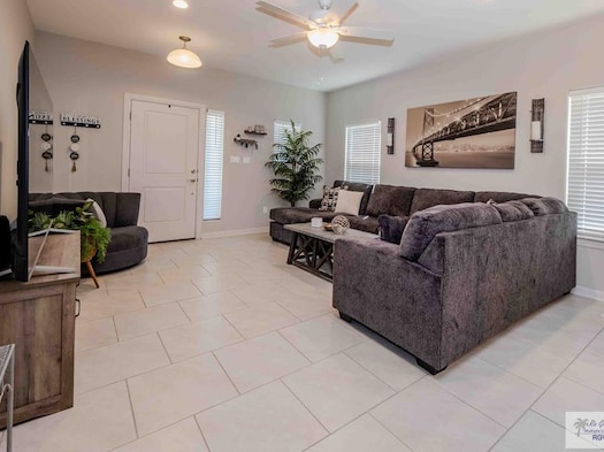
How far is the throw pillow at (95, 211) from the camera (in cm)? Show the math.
Endpoints: (87, 198), (107, 226)
Physical size ≈ 36.1 cm
Apparent size = sqrt((107 - 87)^2 + (226 - 198)^2) = 34 px
Focal length ≈ 330 px
Depth = focal length * physical size / apparent size = 330 * 36.1 / 34 = 350.4 cm
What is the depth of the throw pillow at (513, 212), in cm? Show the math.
Endpoints: (488, 202), (533, 217)
Physical size ≈ 34.6 cm
Apparent size = sqrt((533 - 488)^2 + (217 - 202)^2) = 47 px
Depth = focal length * physical size / apparent size = 330 * 34.6 / 47 = 242.9 cm
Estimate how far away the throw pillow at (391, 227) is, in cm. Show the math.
Endpoints: (377, 218), (408, 218)
Physical size ≈ 22.4 cm
Apparent size = 408 - 377 = 31 px
Depth = focal length * physical size / apparent size = 330 * 22.4 / 31 = 238.5 cm
